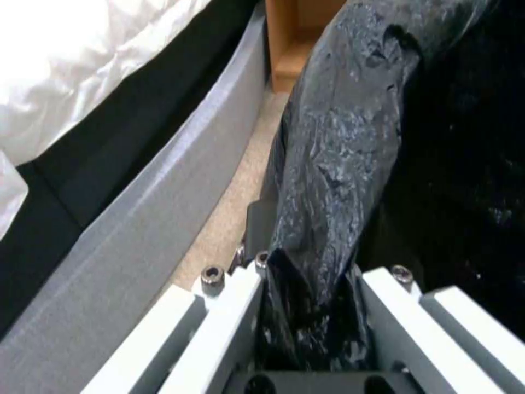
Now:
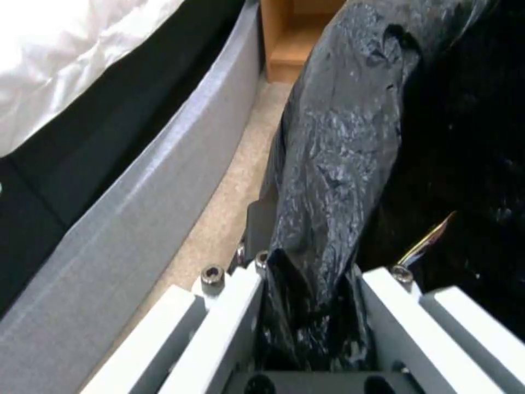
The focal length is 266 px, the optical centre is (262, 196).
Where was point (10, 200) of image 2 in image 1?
[33, 201]
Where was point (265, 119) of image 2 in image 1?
[270, 128]
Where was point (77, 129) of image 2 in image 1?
[94, 136]
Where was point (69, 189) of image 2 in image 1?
[85, 193]
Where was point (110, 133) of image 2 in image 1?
[123, 140]
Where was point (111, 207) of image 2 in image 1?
[123, 210]
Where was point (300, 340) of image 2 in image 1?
moved
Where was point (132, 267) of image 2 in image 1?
[142, 269]
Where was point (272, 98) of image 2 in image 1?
[277, 108]
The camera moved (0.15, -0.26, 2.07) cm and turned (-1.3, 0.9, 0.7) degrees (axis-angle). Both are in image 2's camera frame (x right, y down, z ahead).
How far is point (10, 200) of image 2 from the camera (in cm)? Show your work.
Same point in image 1: (33, 201)
Lens distortion: small
Without the rotation = (33, 201) rotated by (1.3, -0.9, -0.7) degrees = (26, 198)
Disparity in x = 26 − 10 = 16 px
Pixels from centre = 26 − 262 = -236 px
Depth = (focal length × move right − pixels from centre × move ahead) ÷ disparity = (266 × 0.15 − (-236) × 2.07) ÷ 16 = (39.9 − (-488.52)) ÷ 16 = 528.42 ÷ 16 = 33.0 cm
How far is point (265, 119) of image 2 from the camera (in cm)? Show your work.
Same point in image 1: (270, 128)
Lens distortion: small, but non-square pixels can throw off triangulation
Depth ≈ 83.0 cm
